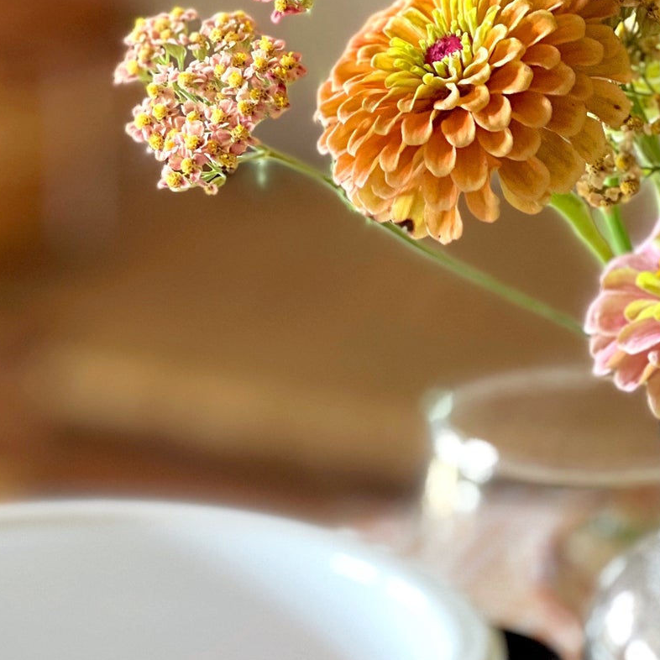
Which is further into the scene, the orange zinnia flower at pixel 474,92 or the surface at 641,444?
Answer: the surface at 641,444
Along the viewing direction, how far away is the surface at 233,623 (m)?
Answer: roughly 0.840 m
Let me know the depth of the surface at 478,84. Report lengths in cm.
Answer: roughly 60.7 cm
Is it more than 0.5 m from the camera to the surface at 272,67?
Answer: yep
